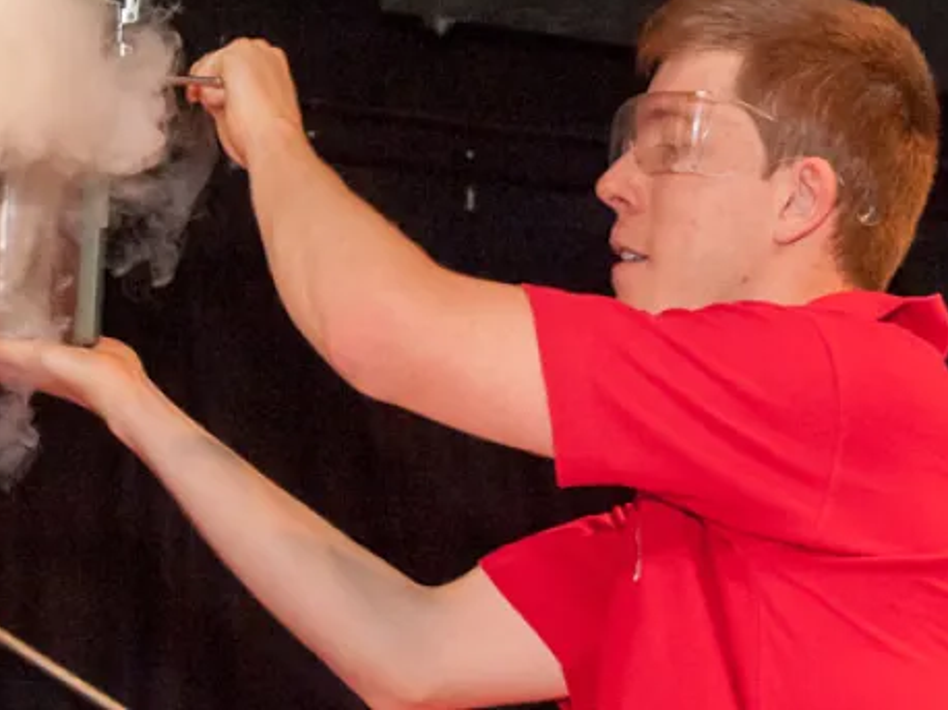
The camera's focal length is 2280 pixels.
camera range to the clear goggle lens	155 cm
